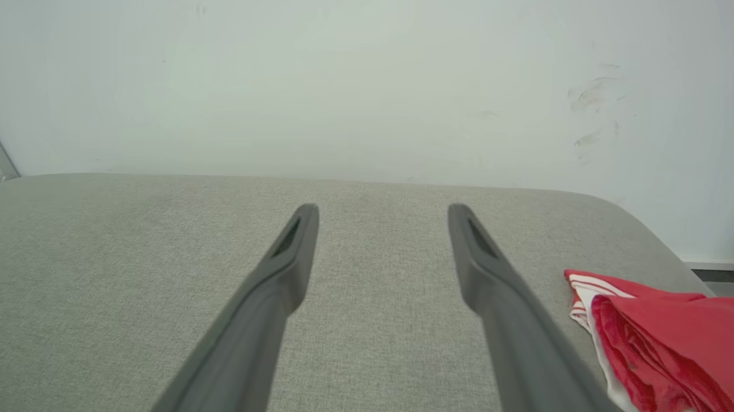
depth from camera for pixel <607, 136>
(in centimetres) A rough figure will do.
Roughly 61 cm.
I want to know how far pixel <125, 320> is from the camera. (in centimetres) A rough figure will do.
Pixel <125, 320> sits about 29 cm away.
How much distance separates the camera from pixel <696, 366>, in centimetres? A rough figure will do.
It's about 20 cm away.
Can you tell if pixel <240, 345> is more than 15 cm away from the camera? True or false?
false
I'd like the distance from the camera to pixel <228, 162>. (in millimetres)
Close to 751 mm.
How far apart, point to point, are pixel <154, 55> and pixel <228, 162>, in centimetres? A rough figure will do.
Just about 25 cm.
